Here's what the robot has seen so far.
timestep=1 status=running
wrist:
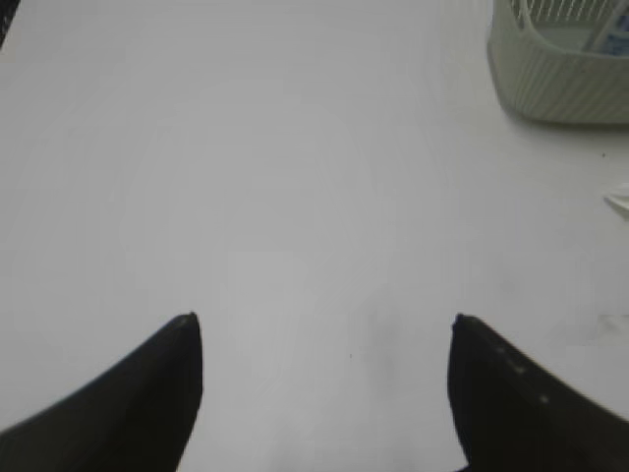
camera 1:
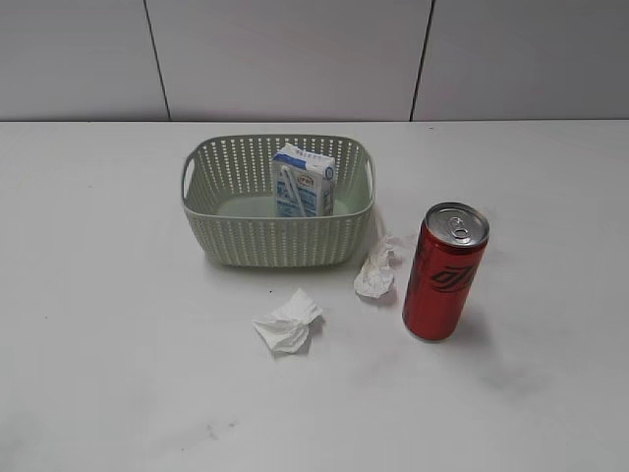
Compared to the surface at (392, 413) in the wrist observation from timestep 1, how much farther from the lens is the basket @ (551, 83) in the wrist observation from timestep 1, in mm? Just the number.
90

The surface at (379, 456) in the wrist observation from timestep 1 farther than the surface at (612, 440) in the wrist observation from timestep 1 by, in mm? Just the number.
250

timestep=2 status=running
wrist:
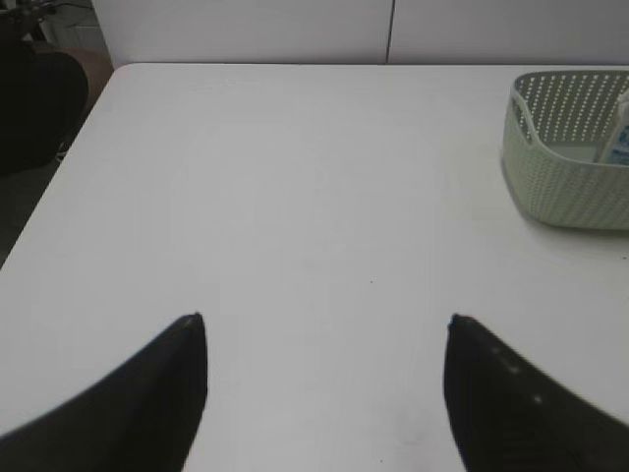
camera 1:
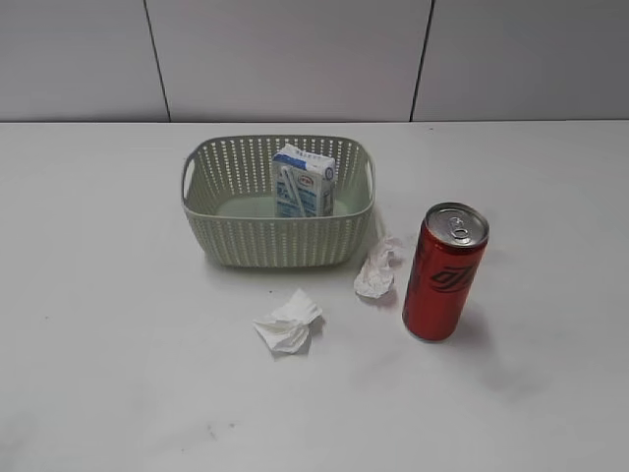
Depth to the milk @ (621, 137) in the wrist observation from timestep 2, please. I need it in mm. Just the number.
441

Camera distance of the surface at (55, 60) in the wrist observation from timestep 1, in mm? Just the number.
492

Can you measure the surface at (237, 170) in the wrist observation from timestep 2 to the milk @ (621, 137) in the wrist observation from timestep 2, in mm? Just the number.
379

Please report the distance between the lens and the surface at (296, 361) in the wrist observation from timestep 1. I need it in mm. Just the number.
347

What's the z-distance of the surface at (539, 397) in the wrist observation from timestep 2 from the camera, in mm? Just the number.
81

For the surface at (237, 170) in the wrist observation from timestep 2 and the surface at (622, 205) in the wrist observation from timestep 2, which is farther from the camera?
surface at (237, 170) in the wrist observation from timestep 2

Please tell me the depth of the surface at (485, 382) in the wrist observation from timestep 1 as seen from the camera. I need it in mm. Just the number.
97

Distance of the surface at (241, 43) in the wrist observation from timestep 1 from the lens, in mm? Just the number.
509

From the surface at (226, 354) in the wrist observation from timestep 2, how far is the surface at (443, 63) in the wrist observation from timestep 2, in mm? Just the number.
542

